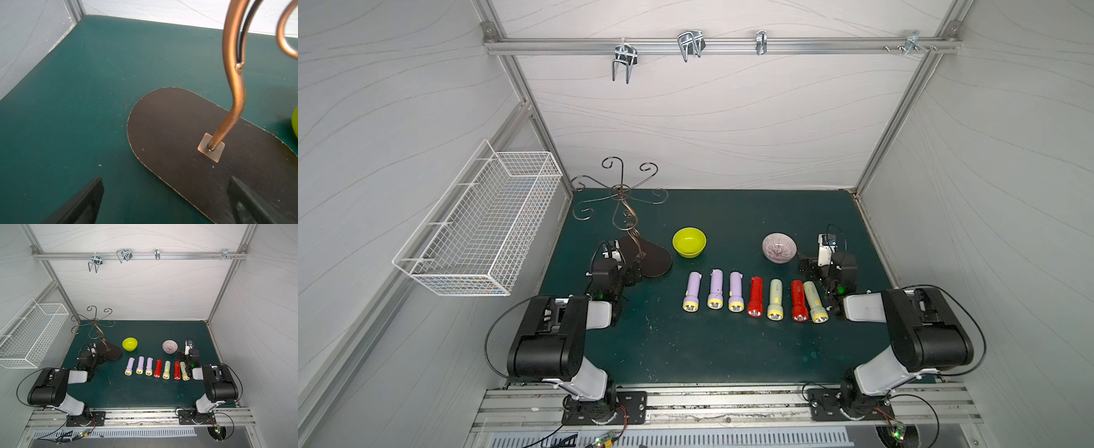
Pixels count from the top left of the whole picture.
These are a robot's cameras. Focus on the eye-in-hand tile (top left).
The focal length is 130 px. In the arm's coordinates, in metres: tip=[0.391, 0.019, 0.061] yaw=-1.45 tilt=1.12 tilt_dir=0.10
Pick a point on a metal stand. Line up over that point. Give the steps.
Metal stand: at (172, 130)
Going straight down, the gripper lands at: (163, 194)
Offset right in the image ≈ 0.010 m
Offset up in the image ≈ 0.064 m
Image right, in the arm's axes = (cos(yaw), sin(yaw)) = (cos(-1.45), sin(-1.45)) = (0.121, -0.993)
Image up, in the arm's axes = (-sin(yaw), cos(yaw)) = (0.993, 0.121)
Move = offset right × image right + offset up × image up = 0.010 × (0.121, -0.993) + 0.064 × (0.993, 0.121) = (0.065, -0.002) m
Target = tip + move = (0.391, 0.019) + (0.065, -0.002) = (0.456, 0.017) m
Distance to move = √(0.065² + (-0.002)²) = 0.065 m
Lined up before moving (within 0.02 m)? 0.065 ≥ 0.02, so no
